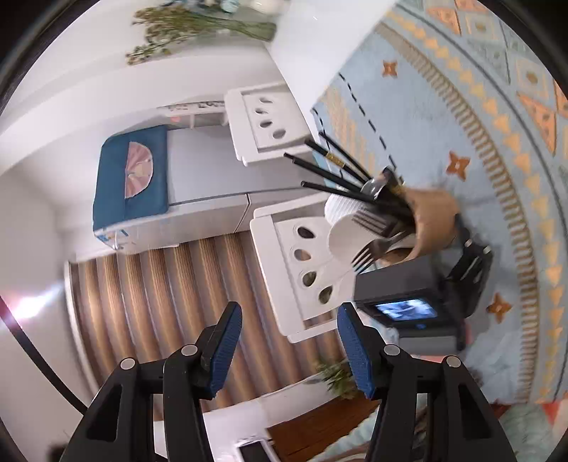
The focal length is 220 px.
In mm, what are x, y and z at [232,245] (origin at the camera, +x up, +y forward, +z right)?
(50, 1608, -395)

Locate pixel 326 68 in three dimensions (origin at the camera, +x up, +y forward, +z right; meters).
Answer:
(0.440, 0.381, 0.097)

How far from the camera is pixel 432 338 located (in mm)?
189

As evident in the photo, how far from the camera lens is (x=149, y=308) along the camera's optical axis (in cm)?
128.3

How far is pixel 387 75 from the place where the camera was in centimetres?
25.2

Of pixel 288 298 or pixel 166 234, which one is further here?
pixel 166 234

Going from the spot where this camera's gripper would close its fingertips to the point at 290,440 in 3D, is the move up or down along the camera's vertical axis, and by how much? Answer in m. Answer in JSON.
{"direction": "down", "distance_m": 1.148}

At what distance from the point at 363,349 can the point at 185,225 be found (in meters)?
1.154

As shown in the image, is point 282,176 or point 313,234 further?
point 282,176

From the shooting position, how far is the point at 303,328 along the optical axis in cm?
53.9

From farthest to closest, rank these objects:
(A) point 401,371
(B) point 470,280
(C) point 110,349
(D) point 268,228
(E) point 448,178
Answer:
(C) point 110,349
(D) point 268,228
(E) point 448,178
(B) point 470,280
(A) point 401,371

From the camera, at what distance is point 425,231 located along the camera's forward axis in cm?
18.3

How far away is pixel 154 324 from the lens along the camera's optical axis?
1.270 m

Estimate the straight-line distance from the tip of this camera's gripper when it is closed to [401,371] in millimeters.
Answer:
79

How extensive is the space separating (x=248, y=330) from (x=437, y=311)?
1509mm

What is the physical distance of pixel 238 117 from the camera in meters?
0.609

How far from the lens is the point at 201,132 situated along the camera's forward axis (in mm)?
1015

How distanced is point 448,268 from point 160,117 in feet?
4.359

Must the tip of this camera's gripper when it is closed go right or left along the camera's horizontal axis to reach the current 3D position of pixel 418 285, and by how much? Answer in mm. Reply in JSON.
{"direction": "right", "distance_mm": 111}

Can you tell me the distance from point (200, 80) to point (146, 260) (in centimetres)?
122.6

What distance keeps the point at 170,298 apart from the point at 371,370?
156.0 centimetres

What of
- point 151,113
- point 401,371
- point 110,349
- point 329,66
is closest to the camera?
point 401,371

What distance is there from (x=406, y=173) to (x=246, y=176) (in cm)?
90.1

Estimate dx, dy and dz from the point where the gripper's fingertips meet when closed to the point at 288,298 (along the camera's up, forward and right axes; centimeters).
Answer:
(-8.2, 41.7, 0.6)

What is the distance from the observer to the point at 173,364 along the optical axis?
0.215 feet

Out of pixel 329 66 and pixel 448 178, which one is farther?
pixel 329 66

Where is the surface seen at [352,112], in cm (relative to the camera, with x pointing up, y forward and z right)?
(27.5, 35.5, 13.3)
